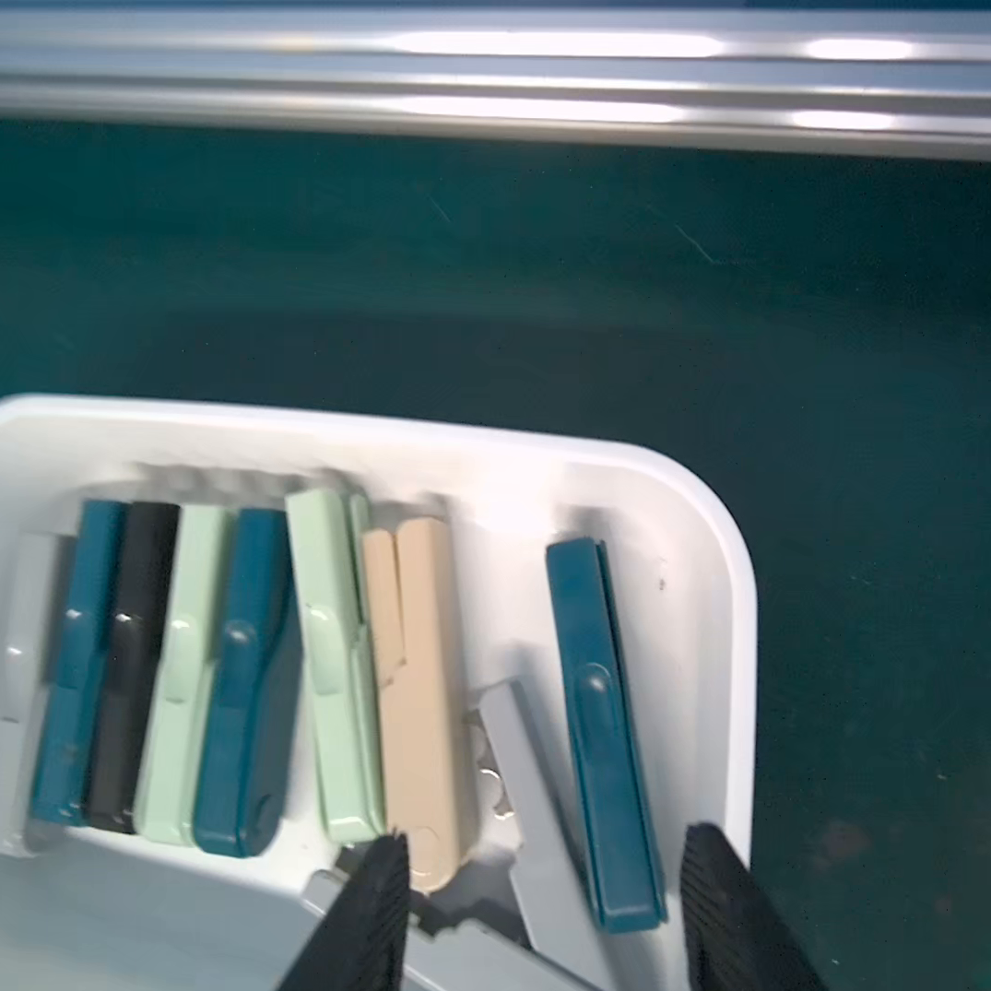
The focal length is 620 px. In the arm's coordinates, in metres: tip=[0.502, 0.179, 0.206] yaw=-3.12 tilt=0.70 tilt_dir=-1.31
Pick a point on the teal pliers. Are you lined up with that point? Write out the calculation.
Teal pliers: at (601, 729)
Where the gripper would land if lowered vertically: (608, 766)
Offset right in the picture ≈ -0.003 m
Offset up in the picture ≈ 0.013 m
Picture right, in the arm's axes = (cos(yaw), sin(yaw)) = (cos(-3.12), sin(-3.12)) = (-1.000, -0.022)
Picture up, in the arm's axes = (-sin(yaw), cos(yaw)) = (0.022, -1.000)
Move = offset right · picture right + offset up · picture up = -0.003 · (-1.000, -0.022) + 0.013 · (0.022, -1.000) = (0.003, -0.013) m
Goal = tip + move = (0.502, 0.179) + (0.003, -0.013) = (0.505, 0.166) m
Distance to move = √(0.003² + (-0.013)²) = 0.013 m
Lined up (within 0.02 m)? 0.013 < 0.02, so yes
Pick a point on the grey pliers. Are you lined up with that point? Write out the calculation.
Grey pliers: at (498, 987)
Where the gripper would land if lowered vertically: (608, 766)
Offset right in the picture ≈ -0.046 m
Offset up in the picture ≈ -0.079 m
Picture right, in the arm's axes = (cos(yaw), sin(yaw)) = (cos(-3.12), sin(-3.12)) = (-1.000, -0.022)
Picture up, in the arm's axes = (-sin(yaw), cos(yaw)) = (0.022, -1.000)
Move = offset right · picture right + offset up · picture up = -0.046 · (-1.000, -0.022) + (-0.079) · (0.022, -1.000) = (0.044, 0.080) m
Goal = tip + move = (0.502, 0.179) + (0.044, 0.080) = (0.546, 0.259) m
Distance to move = √(0.044² + 0.080²) = 0.091 m
Lined up (within 0.02 m)? 0.091 ≥ 0.02, so no
